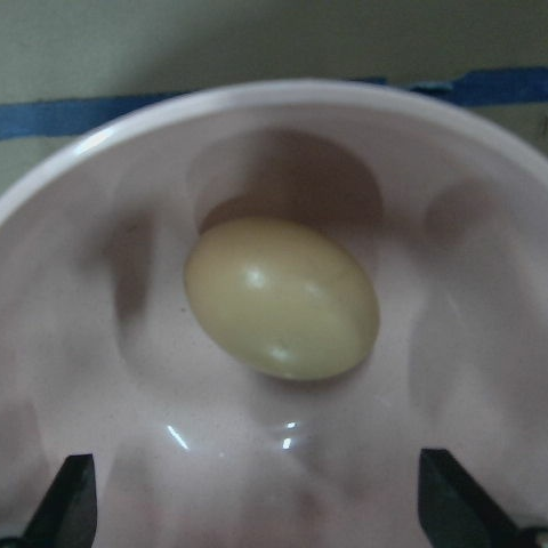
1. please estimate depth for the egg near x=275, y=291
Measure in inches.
5.4 inches
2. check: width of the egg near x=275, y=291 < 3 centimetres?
nope
